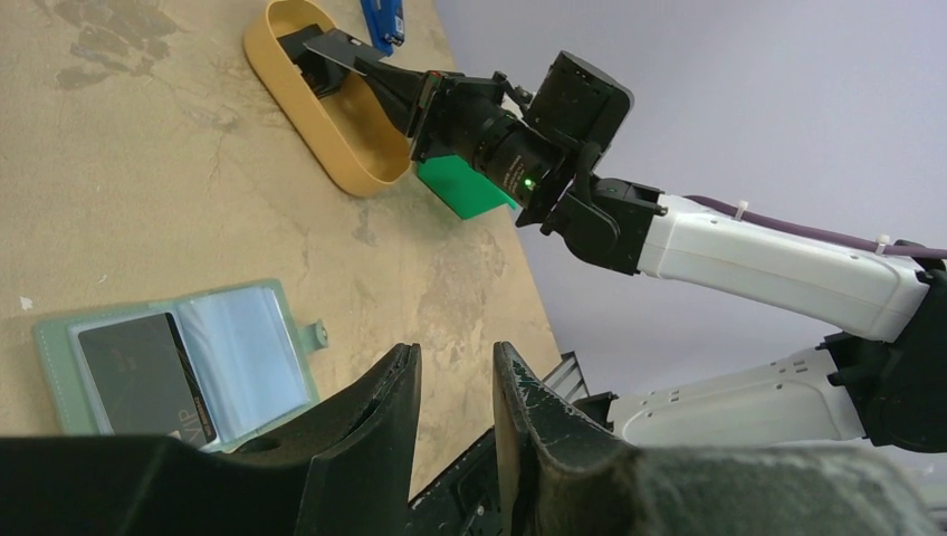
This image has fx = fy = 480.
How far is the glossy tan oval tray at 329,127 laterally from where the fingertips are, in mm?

left 127 millimeters

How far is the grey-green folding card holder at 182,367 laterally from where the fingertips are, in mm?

left 175 millimeters

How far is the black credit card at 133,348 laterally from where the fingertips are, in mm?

left 189 millimeters

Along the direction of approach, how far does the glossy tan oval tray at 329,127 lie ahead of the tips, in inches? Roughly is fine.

12 inches

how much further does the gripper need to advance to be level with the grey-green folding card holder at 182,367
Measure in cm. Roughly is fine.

7 centimeters

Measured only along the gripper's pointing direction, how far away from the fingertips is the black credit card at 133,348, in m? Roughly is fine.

0.07 meters

